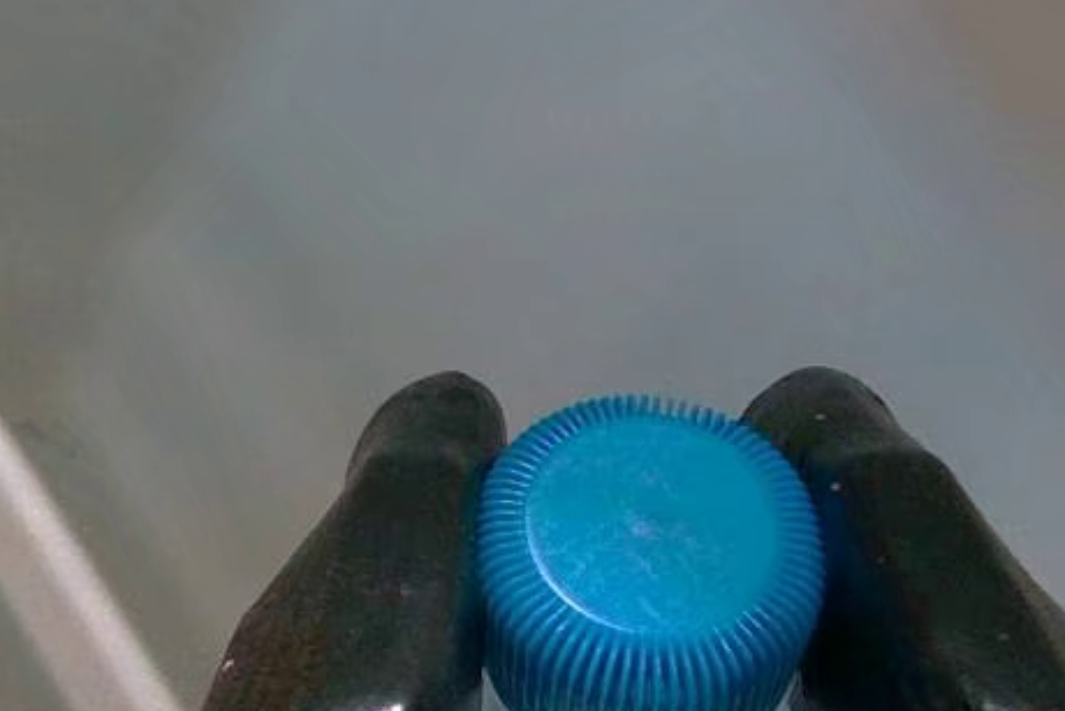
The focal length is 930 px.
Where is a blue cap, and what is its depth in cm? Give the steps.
Pixel: (647, 610)
Edge pixels: (482, 585), (823, 585)
Span in pixels = 823 - 482 = 341 px
Physical span ≈ 2.6 cm
Distance = focal length × physical span / span in pixels = 930 × 2.6 / 341 = 7.1 cm
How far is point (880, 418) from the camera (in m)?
0.09
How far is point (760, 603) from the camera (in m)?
0.07
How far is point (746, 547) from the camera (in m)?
0.07
